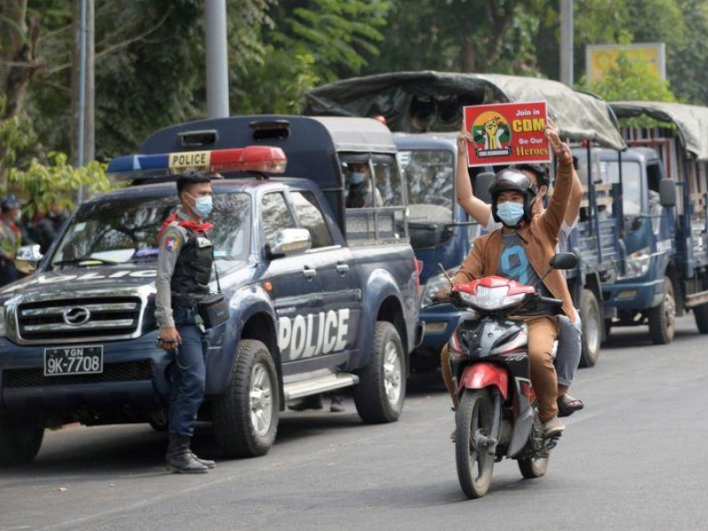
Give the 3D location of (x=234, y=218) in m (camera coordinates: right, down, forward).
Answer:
(-0.84, -0.33, 11.71)

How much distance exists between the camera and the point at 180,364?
10.4 m

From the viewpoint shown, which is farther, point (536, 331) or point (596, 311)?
point (596, 311)

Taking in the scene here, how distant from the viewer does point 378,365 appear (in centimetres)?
1302

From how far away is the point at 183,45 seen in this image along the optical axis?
75.0 ft

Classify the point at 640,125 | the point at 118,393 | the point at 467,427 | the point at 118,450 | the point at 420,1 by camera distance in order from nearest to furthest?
the point at 467,427
the point at 118,393
the point at 118,450
the point at 640,125
the point at 420,1

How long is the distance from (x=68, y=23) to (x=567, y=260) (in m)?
17.4

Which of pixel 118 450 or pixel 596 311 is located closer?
pixel 118 450

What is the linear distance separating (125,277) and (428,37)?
25782 mm

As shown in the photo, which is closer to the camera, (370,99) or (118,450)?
(118,450)

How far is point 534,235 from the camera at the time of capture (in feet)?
29.8

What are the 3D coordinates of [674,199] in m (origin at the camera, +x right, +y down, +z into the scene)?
(3.88, -0.80, 20.17)

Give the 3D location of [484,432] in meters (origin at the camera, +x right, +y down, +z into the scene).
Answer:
(0.68, 0.87, 8.76)

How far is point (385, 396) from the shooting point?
13.1 meters

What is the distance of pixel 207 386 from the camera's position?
10.6m

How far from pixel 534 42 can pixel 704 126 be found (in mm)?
16510

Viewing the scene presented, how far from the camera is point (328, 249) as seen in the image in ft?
41.9

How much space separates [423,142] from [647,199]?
5.48 meters

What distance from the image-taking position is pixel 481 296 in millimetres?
8726

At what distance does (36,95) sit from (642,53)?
1651 cm

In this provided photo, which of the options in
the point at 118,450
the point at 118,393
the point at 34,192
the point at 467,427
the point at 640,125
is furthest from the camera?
the point at 640,125

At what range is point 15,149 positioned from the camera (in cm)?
1804

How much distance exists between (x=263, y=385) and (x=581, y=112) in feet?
27.7
